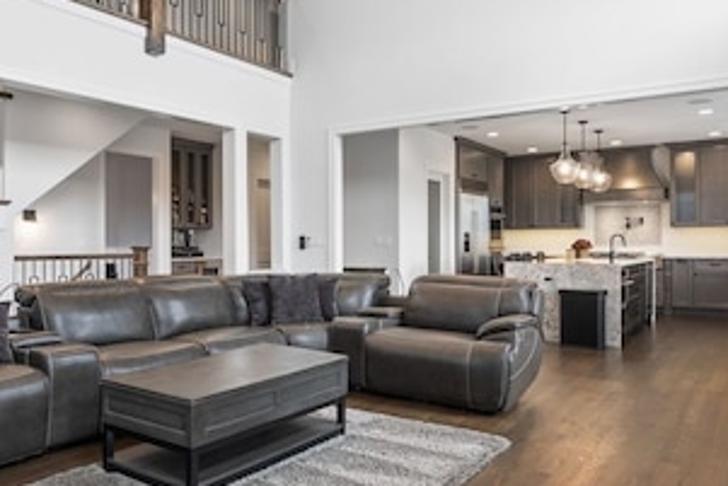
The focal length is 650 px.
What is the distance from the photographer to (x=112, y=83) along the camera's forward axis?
514cm

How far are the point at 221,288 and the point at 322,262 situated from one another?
207 centimetres

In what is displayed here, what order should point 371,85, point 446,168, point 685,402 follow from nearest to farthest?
point 685,402 < point 371,85 < point 446,168

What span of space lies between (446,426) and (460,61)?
3.60 metres

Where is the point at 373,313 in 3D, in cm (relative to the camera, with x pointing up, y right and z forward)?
(-55, 5, 508)

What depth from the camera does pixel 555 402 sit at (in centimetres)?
447

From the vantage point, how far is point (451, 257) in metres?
9.28

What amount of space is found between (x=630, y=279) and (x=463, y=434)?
4573 mm

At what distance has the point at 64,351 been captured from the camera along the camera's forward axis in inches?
131

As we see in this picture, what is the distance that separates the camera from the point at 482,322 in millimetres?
4715

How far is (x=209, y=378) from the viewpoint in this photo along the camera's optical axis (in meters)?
2.97

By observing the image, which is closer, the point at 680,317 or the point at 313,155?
the point at 313,155

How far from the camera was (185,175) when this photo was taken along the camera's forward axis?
942 centimetres

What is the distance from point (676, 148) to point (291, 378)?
861 cm

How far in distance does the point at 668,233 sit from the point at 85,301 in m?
8.85

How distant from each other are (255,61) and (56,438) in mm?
4598

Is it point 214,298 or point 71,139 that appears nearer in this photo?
point 214,298

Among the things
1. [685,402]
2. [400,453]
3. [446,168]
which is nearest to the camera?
[400,453]

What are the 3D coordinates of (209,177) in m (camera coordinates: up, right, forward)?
(1.01, -2.45, 9.91)

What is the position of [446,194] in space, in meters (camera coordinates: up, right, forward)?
(0.67, 1.10, 9.19)

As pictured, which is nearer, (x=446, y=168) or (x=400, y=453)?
(x=400, y=453)

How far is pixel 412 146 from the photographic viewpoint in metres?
8.23

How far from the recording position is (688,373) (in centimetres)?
545
